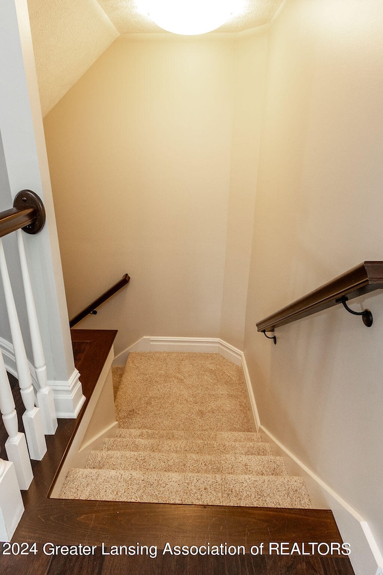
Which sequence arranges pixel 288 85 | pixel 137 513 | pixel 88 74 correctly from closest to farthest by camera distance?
pixel 137 513
pixel 288 85
pixel 88 74

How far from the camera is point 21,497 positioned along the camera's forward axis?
1149 millimetres

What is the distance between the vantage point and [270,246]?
89.8 inches

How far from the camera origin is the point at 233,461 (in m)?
1.72

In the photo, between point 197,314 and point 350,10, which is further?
point 197,314

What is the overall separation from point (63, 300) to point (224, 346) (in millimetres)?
2295

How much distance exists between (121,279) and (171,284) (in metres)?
0.48

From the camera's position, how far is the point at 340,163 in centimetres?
124

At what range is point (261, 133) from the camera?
2.60m

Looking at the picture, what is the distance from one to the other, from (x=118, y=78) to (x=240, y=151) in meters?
1.12

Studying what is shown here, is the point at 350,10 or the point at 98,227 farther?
the point at 98,227

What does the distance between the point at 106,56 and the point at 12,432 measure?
2.77 metres

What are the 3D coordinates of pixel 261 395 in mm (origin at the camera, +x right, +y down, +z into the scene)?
(492, 752, 2416)

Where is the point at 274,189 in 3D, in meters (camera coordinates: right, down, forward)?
(0.53, -0.62, 2.20)

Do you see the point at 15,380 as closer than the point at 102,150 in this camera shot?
Yes

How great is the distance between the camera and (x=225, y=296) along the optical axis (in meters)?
3.35

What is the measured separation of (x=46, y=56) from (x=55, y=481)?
2118mm

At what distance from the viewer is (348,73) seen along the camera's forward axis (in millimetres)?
1173

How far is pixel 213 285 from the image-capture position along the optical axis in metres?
3.36

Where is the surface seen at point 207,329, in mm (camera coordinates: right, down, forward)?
(169, 433, 3541)

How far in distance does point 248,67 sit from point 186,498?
2.82 metres

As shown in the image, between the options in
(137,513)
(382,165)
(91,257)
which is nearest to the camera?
(382,165)

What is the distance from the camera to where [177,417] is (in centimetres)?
270
